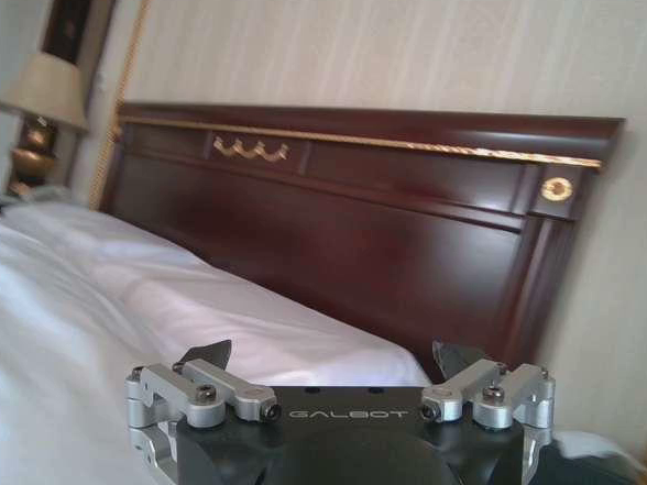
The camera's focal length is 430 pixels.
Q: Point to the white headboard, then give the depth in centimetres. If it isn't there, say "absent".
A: absent
